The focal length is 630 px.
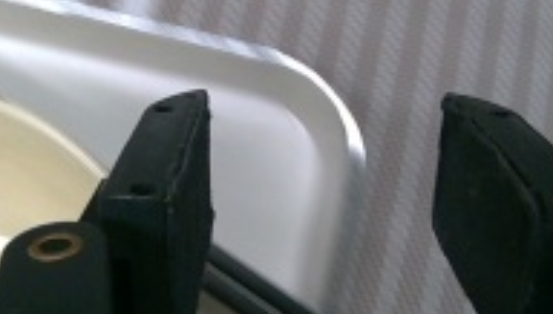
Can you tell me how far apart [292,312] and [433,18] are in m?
0.10

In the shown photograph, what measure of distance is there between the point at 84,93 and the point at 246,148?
51 mm

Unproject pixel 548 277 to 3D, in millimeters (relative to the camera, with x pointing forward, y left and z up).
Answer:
(74, -32, -14)

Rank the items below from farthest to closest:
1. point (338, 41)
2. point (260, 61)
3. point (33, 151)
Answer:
point (338, 41)
point (260, 61)
point (33, 151)

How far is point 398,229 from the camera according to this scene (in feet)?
0.62

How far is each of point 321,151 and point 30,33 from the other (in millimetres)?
94

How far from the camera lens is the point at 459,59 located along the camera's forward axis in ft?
0.66

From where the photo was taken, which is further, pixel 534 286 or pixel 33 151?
pixel 33 151

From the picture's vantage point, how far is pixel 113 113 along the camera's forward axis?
0.19m

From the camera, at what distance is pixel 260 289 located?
0.18m

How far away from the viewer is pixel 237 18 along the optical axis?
196 mm

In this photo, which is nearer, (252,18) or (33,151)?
(33,151)

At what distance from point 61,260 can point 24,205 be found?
0.304 ft

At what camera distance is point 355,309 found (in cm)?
18.3

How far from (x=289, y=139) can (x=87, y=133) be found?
0.197ft

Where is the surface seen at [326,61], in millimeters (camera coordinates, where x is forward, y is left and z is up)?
(196, -16, 30)

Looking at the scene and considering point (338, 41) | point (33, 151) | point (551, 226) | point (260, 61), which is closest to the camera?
point (551, 226)

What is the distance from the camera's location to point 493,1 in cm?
20.5

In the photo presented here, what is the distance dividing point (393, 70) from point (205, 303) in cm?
9.1

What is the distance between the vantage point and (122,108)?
0.19 m

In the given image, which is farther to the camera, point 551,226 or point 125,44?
point 125,44

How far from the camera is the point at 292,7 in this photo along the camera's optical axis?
0.20 metres

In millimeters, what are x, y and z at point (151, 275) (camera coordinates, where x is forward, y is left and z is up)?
(75, 15, -14)
